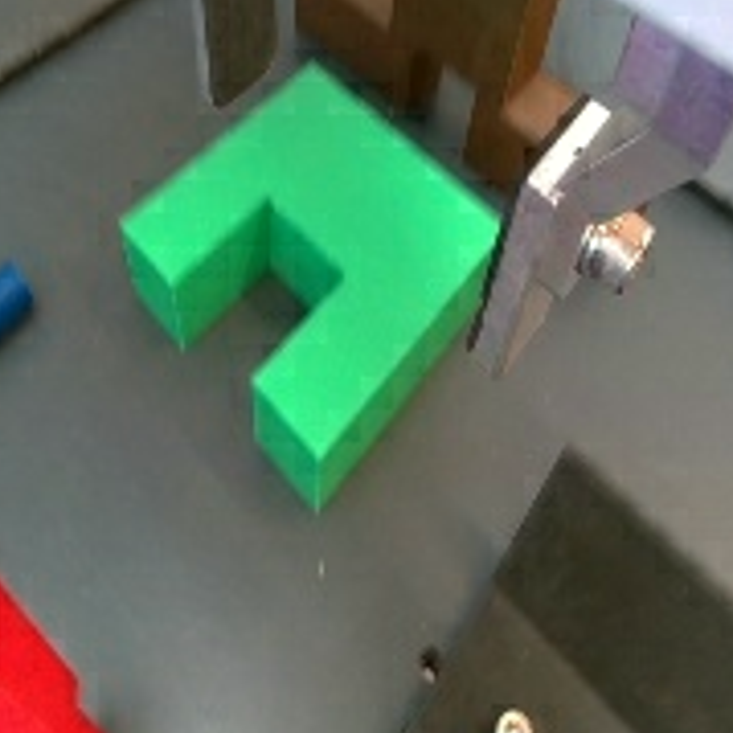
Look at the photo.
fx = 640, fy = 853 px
[INFO] real distance the point at (x=616, y=374) to the point at (x=112, y=440): 187 mm
[INFO] real distance the point at (x=18, y=133) to the point at (x=440, y=706): 250 mm
[INFO] real distance the point at (x=550, y=370) to the point at (x=206, y=202): 137 mm
[INFO] viewer distance to the point at (x=681, y=169): 98 mm
[INFO] camera-to-point at (x=550, y=370) distance: 249 mm
